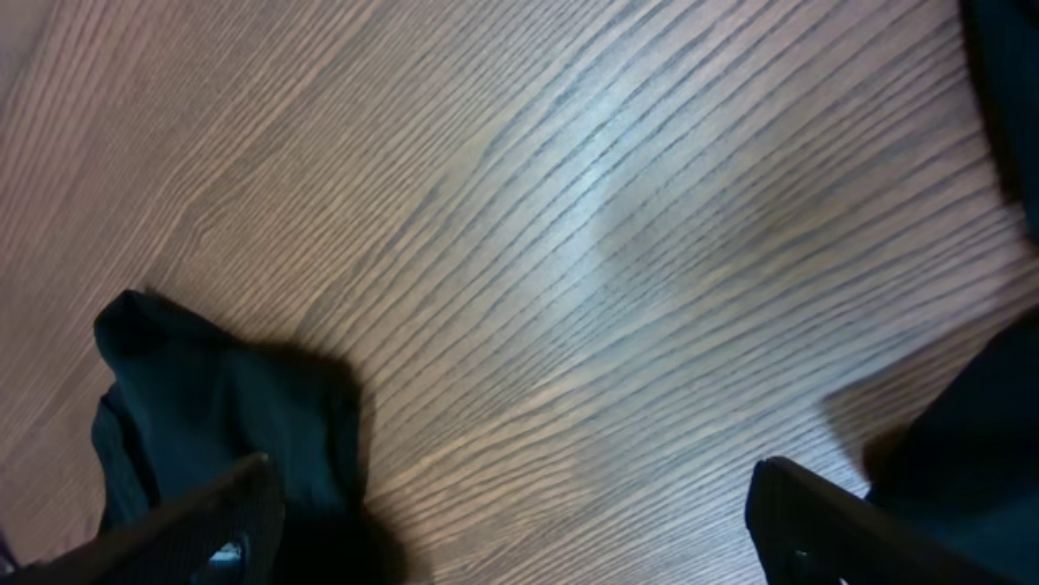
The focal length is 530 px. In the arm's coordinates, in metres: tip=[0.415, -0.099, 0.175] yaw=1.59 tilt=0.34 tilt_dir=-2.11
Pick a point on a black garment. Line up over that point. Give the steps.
Black garment: pixel (215, 398)
Going straight down, the gripper lands at: (621, 273)
Offset right in the picture ~ -0.259 m
Offset up in the picture ~ -0.100 m
Picture right, in the arm's axes = (cos(yaw), sin(yaw)) = (cos(1.59), sin(1.59)) = (-0.019, 1.000)
Picture up, in the arm's axes = (-sin(yaw), cos(yaw)) = (-1.000, -0.019)
Move = offset right * picture right + offset up * picture up = -0.259 * (-0.019, 1.000) + (-0.100) * (-1.000, -0.019) = (0.105, -0.257) m
Goal = tip + move = (0.415, -0.099) + (0.105, -0.257) = (0.520, -0.356) m
Distance to move = sqrt(0.105**2 + (-0.257)**2) = 0.278 m
Lined up before the move (within 0.02 m)? 0.278 >= 0.02, so no
